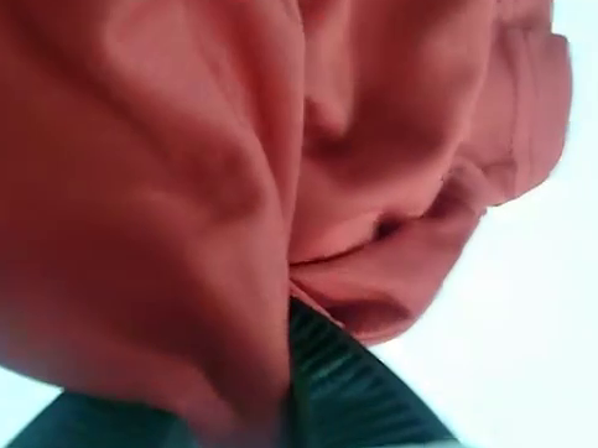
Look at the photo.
distance from camera to point 409,14?
(a) 6 centimetres (b) 27 centimetres (c) 13 centimetres
c

Which is nearer to us in this shot, point 464,307 or point 401,114?
(a) point 401,114 (b) point 464,307
a

Which would the camera see as farther away: point 321,248 or point 544,220?
(a) point 544,220 (b) point 321,248
a

How far away from the viewer does point 583,27 sit?
(a) 31 centimetres (b) 17 centimetres
b

distance from point 401,114 to point 464,307?
(a) 8 centimetres (b) 5 centimetres
a

Camera distance of point 521,166?
(a) 40 centimetres (b) 25 centimetres (c) 16 centimetres (d) 64 centimetres
c

